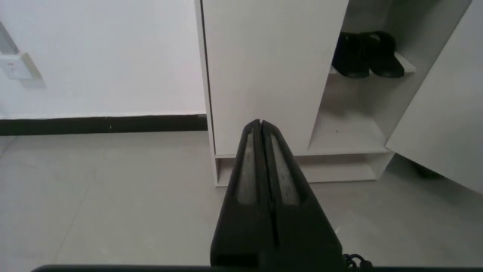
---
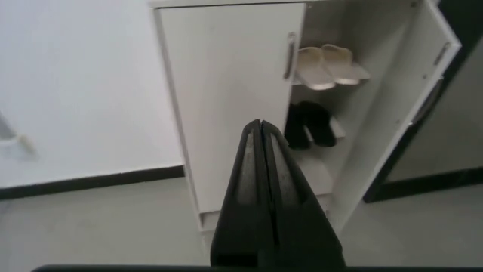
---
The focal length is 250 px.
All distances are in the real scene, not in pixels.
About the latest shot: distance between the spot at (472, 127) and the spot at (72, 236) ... 160 centimetres
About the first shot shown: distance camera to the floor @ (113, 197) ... 83 centimetres
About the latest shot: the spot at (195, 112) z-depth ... 58 centimetres
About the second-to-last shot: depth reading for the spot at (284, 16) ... 48 centimetres
